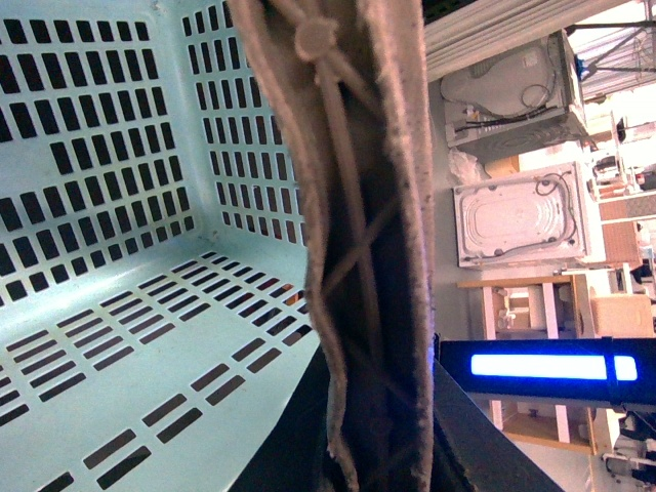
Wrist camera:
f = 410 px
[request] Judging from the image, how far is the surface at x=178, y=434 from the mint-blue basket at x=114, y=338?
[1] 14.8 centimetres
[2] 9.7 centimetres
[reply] [2]
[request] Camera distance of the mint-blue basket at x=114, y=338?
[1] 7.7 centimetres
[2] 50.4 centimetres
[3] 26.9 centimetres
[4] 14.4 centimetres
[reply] [3]
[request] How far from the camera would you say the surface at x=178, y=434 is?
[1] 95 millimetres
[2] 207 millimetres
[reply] [2]
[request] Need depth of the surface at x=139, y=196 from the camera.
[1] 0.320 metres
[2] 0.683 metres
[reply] [1]
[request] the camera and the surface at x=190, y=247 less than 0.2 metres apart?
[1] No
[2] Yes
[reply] [1]
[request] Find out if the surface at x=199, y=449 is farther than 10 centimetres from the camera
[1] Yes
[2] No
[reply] [1]
